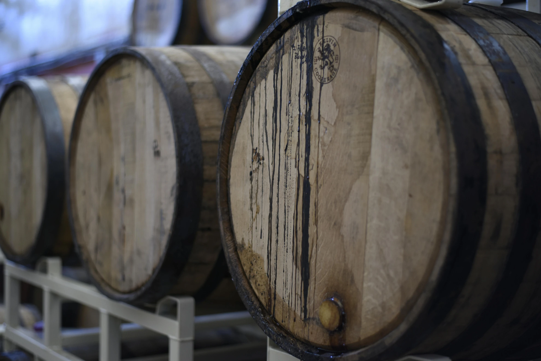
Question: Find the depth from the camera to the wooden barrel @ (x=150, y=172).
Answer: Approximately 1.89 meters.

